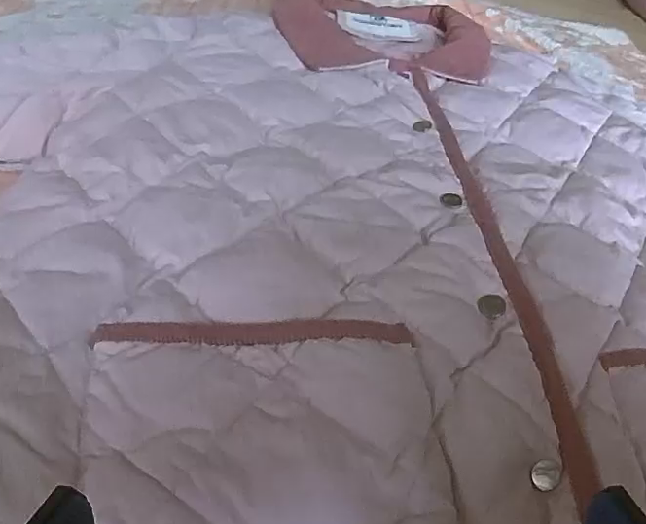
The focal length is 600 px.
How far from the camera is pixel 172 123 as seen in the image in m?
0.408

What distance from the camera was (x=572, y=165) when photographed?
43.9 centimetres

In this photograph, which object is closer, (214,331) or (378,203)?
(214,331)

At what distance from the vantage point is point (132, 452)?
216 mm

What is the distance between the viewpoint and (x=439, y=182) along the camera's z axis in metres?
0.403

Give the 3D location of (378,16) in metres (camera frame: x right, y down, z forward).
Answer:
(0.061, -0.280, 0.638)

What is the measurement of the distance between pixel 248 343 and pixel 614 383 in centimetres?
18.3

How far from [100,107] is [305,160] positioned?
16.0 cm

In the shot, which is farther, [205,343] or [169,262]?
[169,262]

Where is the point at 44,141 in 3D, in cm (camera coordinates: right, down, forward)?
(-19.9, -9.1, 39.4)

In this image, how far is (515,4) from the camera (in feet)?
2.963

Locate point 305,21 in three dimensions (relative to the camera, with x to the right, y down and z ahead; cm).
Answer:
(-1.8, -24.1, 56.5)

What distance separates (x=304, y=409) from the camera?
23.8 cm

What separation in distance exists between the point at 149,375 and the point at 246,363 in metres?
0.042

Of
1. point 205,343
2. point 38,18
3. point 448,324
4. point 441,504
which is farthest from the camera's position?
point 38,18

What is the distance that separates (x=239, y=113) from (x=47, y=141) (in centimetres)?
14.2

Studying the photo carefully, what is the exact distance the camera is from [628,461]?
0.238m

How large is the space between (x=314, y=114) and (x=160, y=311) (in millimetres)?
230

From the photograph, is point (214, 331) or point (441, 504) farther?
point (214, 331)

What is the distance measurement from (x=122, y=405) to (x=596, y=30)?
3.059 ft

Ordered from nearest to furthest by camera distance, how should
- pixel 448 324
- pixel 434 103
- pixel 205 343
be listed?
pixel 205 343
pixel 448 324
pixel 434 103

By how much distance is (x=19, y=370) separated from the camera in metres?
0.235

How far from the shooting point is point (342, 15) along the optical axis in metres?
0.626
